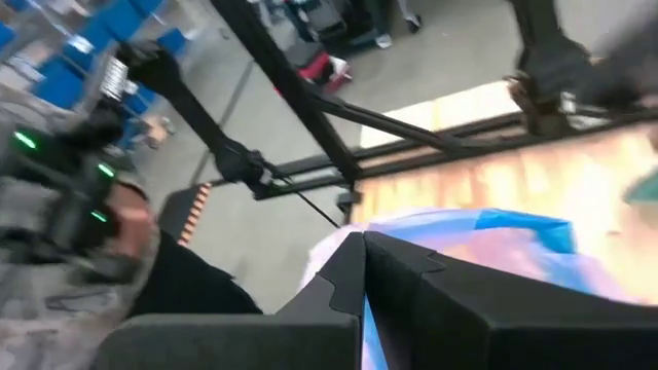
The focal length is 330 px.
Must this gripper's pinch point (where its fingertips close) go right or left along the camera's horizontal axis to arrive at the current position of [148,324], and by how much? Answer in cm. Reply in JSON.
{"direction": "left", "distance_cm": 3.1}

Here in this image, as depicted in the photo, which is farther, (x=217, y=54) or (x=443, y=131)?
(x=217, y=54)

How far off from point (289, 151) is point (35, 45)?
2.357 meters

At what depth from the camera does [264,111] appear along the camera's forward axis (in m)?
2.786

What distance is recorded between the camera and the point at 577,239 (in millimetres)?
456

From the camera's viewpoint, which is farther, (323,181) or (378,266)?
(323,181)

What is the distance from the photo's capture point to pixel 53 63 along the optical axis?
111.47 inches

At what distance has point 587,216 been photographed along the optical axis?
468 mm

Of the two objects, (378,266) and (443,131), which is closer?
(378,266)

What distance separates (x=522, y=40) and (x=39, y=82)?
11.908ft

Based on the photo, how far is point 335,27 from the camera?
2526mm

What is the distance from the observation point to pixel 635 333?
0.108 feet

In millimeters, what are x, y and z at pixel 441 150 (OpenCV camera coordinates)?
(211, -69, 629)

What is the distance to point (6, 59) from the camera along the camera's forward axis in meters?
2.583

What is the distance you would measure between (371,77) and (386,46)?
331mm

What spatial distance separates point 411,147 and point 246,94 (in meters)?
2.785

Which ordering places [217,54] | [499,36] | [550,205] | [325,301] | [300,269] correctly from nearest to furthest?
[325,301] < [550,205] < [300,269] < [499,36] < [217,54]

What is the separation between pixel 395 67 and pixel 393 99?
318 mm

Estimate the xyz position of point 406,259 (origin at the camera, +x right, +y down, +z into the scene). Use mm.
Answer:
(17, 17, 76)

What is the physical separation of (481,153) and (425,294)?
0.606 m

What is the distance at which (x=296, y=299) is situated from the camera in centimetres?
6.4

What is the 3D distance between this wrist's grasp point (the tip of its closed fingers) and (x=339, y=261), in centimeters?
2.9

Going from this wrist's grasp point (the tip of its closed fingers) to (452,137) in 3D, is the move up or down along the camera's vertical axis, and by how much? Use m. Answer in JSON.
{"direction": "up", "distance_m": 0.111}

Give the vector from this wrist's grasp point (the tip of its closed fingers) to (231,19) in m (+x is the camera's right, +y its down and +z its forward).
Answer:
(-0.147, -0.252, 0.349)

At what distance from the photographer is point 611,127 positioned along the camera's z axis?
20.47 inches

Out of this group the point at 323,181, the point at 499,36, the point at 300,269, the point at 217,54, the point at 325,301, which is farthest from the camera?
the point at 217,54

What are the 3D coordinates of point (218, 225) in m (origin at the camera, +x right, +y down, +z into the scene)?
(-0.735, 0.253, 2.185)
